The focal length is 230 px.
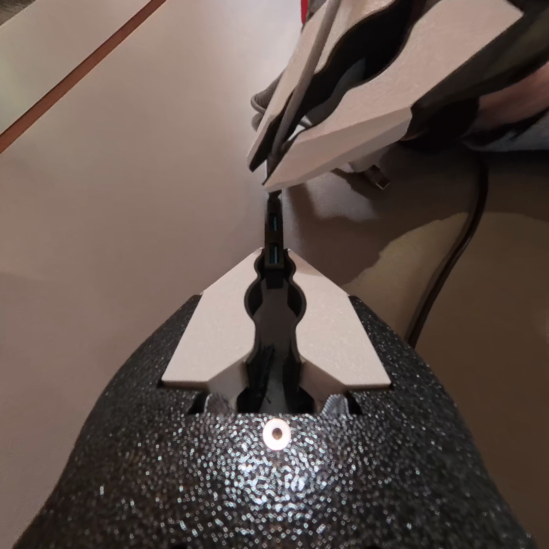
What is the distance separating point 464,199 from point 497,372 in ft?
0.383

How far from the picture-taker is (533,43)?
0.074m

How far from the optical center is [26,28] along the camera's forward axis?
0.283 meters

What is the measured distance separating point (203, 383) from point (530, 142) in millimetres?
230

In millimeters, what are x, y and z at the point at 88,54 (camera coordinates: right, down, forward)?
(-207, -245, 257)

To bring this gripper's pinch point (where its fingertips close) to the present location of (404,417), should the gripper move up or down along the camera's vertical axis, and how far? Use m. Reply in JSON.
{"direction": "down", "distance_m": 0.050}

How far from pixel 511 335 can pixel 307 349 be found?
5.61 inches

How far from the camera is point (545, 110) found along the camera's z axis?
0.126 meters

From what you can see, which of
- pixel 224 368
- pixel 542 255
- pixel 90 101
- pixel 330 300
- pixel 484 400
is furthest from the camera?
pixel 90 101

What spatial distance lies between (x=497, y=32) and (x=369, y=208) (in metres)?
0.098

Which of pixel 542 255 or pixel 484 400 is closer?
pixel 484 400

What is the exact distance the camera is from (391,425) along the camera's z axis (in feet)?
0.180

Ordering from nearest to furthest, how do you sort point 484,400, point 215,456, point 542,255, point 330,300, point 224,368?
1. point 215,456
2. point 224,368
3. point 330,300
4. point 484,400
5. point 542,255

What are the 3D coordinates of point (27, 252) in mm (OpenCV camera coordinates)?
(-185, -16, 172)

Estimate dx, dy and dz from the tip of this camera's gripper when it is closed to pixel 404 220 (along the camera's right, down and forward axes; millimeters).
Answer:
(93, -23, 13)

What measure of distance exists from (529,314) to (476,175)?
0.105 meters

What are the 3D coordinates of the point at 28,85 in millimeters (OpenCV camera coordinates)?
(-259, -199, 243)

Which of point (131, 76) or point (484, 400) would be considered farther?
point (131, 76)

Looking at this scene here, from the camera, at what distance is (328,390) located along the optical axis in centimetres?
6.7

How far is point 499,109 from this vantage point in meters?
0.125

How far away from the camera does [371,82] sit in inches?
3.50

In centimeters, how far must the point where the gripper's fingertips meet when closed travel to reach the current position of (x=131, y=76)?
25.7

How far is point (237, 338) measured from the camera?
0.076m

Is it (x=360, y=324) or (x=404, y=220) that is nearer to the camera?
(x=360, y=324)

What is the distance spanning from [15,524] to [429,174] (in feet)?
1.076

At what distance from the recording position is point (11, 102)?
235 mm

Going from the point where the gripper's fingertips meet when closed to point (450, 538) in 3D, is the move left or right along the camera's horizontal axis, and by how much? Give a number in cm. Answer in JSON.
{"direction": "right", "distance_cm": 2.8}
